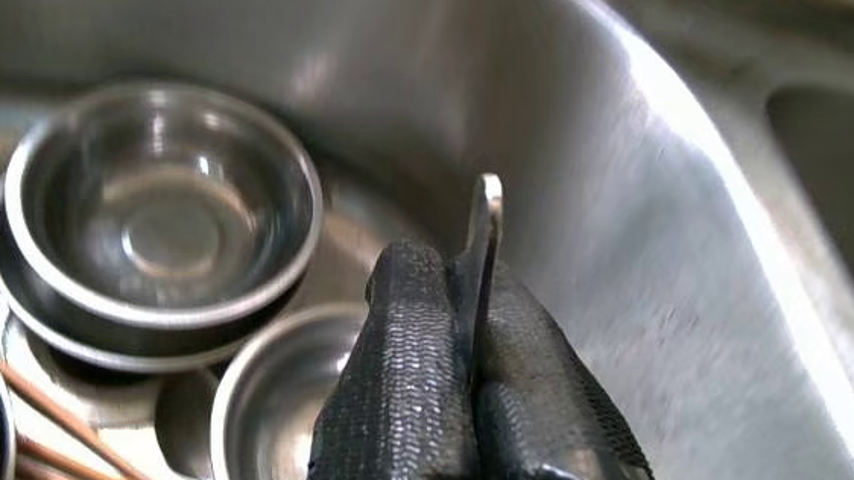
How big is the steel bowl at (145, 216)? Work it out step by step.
Actual size ≈ 15.9 cm
Opposite edges: (6, 216), (321, 216)
Size in pixels = 321 - 6 = 315 px
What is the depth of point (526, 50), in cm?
29.6
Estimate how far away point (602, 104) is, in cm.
26.7
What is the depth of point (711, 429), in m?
0.188
